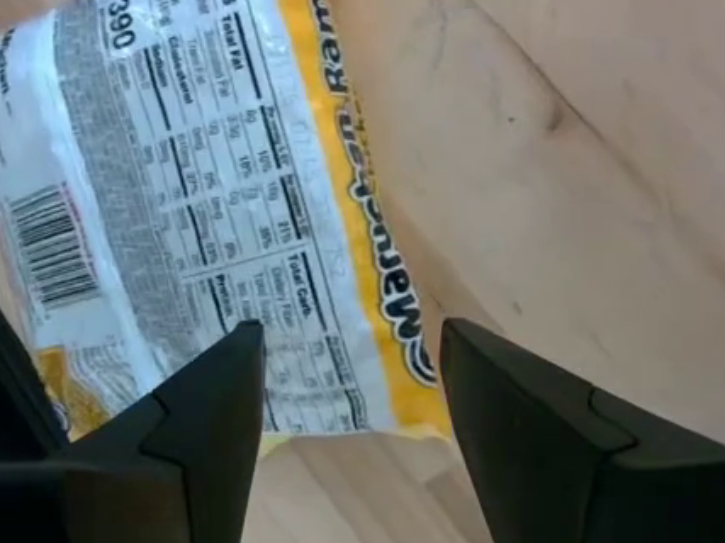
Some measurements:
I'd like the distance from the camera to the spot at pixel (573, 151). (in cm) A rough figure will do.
Around 13 cm
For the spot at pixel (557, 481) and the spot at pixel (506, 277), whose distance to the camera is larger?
The spot at pixel (506, 277)
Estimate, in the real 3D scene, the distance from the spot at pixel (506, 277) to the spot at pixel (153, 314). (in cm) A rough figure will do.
Around 9 cm
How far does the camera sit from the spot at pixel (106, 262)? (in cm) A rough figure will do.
Around 13 cm
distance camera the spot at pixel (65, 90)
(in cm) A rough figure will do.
Around 12 cm
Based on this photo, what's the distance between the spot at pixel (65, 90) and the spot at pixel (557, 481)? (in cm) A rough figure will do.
Around 13 cm
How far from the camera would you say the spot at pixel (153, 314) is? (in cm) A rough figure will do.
Around 13 cm
